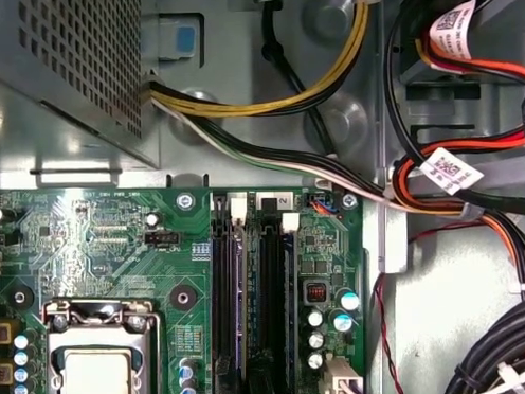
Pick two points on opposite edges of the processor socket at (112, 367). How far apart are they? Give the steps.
Physical size ≈ 4.9 cm
Edges: (48, 371), (160, 365)
Apparent size = sqrt((160 - 48)^2 + (371 - 365)^2) = 112 px
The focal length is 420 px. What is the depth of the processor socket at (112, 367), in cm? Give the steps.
Distance = focal length * physical size / apparent size = 420 * 4.9 / 112 = 18.4 cm
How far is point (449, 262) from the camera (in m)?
0.200
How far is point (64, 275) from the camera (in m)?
0.190
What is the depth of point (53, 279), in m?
0.190
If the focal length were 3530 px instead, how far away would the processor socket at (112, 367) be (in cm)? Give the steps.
Distance = focal length * physical size / apparent size = 3530 * 4.9 / 112 = 154.4 cm
